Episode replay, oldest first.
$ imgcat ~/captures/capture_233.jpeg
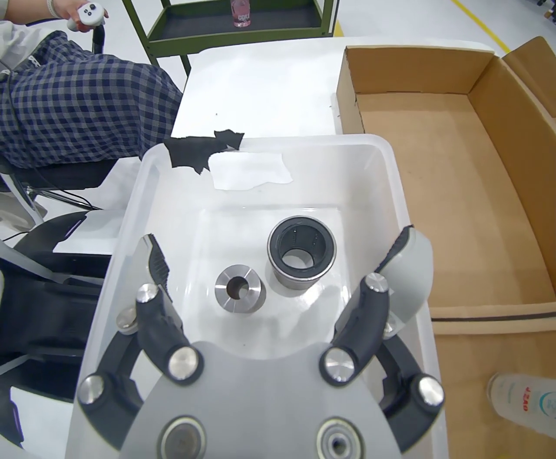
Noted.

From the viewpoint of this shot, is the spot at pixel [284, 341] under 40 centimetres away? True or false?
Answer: true
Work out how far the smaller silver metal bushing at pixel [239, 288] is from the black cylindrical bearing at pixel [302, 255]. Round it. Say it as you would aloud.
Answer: eight centimetres
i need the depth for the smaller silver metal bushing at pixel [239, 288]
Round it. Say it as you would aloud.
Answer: eighteen centimetres
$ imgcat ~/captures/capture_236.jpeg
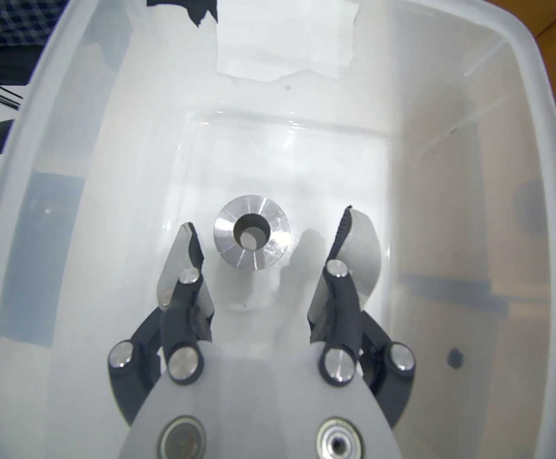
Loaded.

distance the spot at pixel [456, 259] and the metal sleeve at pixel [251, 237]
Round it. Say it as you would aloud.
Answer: twelve centimetres
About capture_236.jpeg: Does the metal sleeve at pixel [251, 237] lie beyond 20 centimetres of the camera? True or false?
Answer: false
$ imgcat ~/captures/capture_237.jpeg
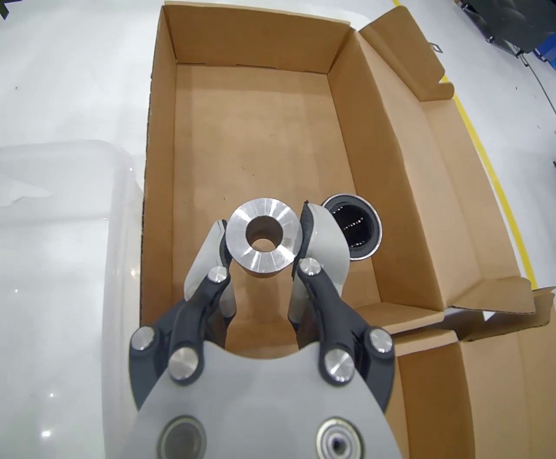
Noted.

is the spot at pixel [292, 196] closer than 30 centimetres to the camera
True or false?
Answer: true
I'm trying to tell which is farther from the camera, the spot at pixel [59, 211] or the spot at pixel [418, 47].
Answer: the spot at pixel [418, 47]
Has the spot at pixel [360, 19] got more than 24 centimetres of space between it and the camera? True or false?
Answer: true
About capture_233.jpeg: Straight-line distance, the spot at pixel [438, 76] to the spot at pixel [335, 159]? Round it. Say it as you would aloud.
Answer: twenty-seven centimetres
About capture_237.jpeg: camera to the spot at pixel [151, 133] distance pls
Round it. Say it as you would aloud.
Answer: fifteen centimetres
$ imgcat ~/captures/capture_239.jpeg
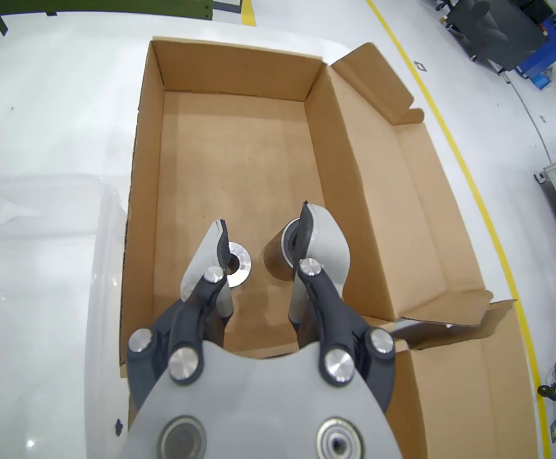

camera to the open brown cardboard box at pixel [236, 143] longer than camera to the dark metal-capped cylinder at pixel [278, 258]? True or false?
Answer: true
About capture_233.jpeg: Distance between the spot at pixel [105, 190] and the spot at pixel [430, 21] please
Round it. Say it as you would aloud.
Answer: two hundred sixty-eight centimetres
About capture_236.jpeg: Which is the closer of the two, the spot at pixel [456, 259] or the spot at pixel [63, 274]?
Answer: the spot at pixel [456, 259]
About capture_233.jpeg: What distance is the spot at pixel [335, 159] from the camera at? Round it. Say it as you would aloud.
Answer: seventeen centimetres
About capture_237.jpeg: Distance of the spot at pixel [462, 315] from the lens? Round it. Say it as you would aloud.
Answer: fifteen centimetres
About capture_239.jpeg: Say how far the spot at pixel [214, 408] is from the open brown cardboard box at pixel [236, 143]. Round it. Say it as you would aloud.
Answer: twenty-seven centimetres
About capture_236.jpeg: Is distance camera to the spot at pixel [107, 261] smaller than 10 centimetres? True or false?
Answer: false
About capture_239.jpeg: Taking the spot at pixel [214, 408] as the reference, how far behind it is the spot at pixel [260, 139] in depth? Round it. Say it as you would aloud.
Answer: twenty-three centimetres
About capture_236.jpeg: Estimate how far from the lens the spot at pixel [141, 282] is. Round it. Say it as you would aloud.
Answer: fifteen centimetres
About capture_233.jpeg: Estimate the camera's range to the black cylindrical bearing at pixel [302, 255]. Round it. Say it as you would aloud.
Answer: twenty-two centimetres
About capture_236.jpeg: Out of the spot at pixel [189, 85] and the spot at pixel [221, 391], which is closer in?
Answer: the spot at pixel [221, 391]
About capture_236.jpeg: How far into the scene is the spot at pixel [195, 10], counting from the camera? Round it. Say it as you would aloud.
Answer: nine centimetres
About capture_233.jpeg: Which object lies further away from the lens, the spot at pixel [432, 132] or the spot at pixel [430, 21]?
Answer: the spot at pixel [430, 21]
